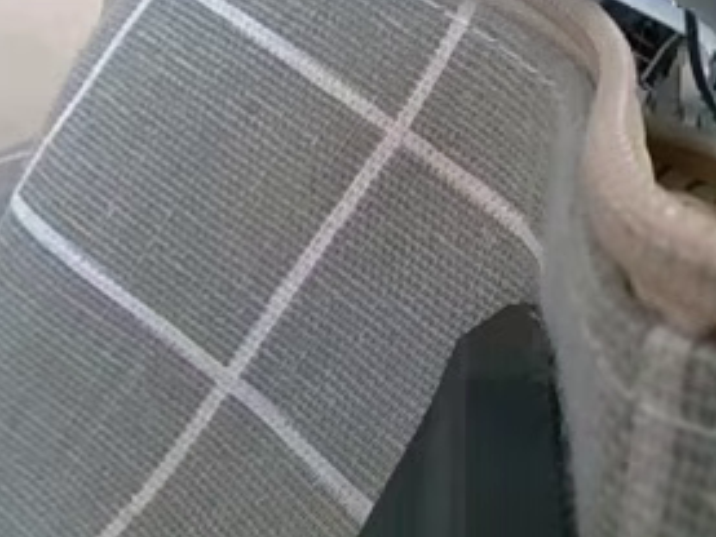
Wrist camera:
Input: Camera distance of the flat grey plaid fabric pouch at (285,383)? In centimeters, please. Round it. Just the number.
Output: 11
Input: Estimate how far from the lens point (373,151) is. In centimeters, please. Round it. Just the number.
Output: 11
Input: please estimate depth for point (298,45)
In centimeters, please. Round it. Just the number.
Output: 12
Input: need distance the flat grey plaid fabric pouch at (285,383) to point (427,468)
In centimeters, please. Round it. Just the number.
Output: 5
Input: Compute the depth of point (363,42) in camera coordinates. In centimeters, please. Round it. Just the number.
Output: 12
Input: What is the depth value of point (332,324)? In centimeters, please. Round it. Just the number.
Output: 11
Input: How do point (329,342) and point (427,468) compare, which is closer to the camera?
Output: point (427,468)
